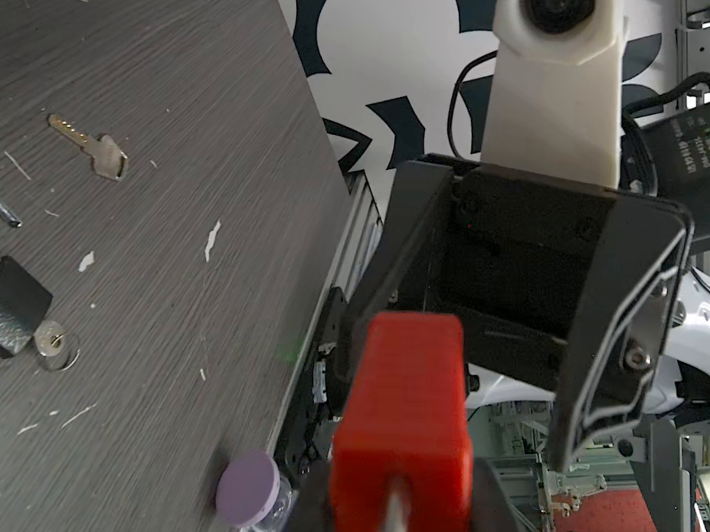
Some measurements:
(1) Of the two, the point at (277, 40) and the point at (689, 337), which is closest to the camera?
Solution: the point at (689, 337)
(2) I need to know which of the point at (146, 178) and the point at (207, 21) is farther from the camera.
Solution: the point at (207, 21)
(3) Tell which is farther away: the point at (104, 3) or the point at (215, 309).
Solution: the point at (215, 309)
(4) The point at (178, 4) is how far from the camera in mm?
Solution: 384 mm
